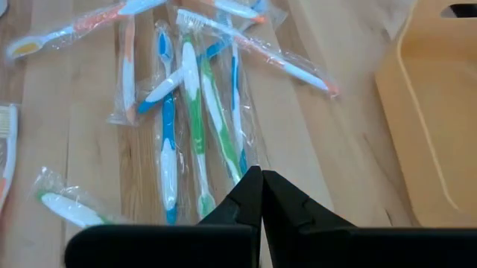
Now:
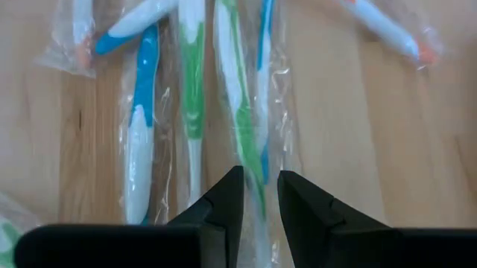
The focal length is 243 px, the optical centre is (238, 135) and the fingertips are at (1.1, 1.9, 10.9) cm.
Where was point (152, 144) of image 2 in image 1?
[175, 159]
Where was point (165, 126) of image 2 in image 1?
[181, 149]
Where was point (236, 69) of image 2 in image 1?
[217, 110]
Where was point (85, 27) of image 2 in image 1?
[132, 97]
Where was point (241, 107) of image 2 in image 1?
[222, 129]
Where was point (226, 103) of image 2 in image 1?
[214, 130]
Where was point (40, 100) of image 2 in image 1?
[106, 143]
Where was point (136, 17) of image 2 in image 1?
[160, 89]
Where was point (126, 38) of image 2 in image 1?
[155, 101]
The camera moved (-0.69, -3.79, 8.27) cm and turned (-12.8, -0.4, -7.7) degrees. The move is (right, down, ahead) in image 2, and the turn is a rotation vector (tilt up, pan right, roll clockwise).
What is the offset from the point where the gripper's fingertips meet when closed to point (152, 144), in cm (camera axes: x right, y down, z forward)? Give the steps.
Same point in image 1: (175, 159)
Lens distortion: small
Without the rotation = (175, 159) rotated by (12.8, 0.4, 7.7) degrees = (177, 96)
Parallax in y = 96 - 144 = -48 px
Pixels from centre = 96 - 135 = -39 px
Depth = (focal length * move down - pixels from centre * move ahead) / parallax = (243 * (-3.79) - (-39) * 8.27) / (-48) = (-920.97 - (-322.53)) / (-48) = -598.44 / (-48) = 12.5 cm
Right of the camera = (x - centre x) * depth / focal length = (152 - 238) * 12.5 / 243 = -4.4 cm
Down from the camera = (y - centre y) * depth / focal length = (144 - 135) * 12.5 / 243 = 0.5 cm
Offset = (right, down, depth) - fingertips = (-4.4, 0.5, 12.5) - (1.1, 1.9, 10.9) = (-5.5, -1.4, 1.6) cm
Between the fingers? no
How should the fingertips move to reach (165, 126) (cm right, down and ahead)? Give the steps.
Same point in image 1: (181, 149)
Lens distortion: small
Without the rotation = (181, 149) rotated by (12.8, 0.4, 7.7) degrees = (184, 87)
Parallax in y = 87 - 126 = -39 px
Pixels from centre = 87 - 135 = -48 px
Depth = (focal length * move down - pixels from centre * move ahead) / parallax = (243 * (-3.79) - (-48) * 8.27) / (-39) = (-920.97 - (-396.96)) / (-39) = -524.01 / (-39) = 13.4 cm
Right of the camera = (x - centre x) * depth / focal length = (165 - 238) * 13.4 / 243 = -4.0 cm
Down from the camera = (y - centre y) * depth / focal length = (126 - 135) * 13.4 / 243 = -0.5 cm
Offset = (right, down, depth) - fingertips = (-4.0, -0.5, 13.4) - (1.1, 1.9, 10.9) = (-5.1, -2.4, 2.5) cm
Between the fingers? no
